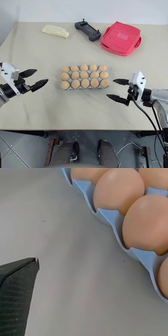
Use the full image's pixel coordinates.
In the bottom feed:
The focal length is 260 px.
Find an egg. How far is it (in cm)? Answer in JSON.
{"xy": [150, 222], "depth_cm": 17.7}
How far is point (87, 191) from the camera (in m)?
0.221
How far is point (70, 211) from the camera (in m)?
0.245
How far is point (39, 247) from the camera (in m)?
0.212
